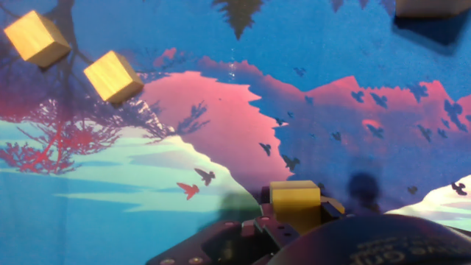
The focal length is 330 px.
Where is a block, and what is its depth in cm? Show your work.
Position in the image: (40, 43)
Edges: (19, 52), (56, 27)
Size in pixels = sqrt((56 - 19)^2 + (52 - 27)^2) = 45 px
True size ≈ 3.8 cm
Depth = focal length * true size / size in pixels = 330 * 3.8 / 45 = 27.9 cm
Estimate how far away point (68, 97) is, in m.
0.30
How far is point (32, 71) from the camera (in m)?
0.30
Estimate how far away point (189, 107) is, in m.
0.30
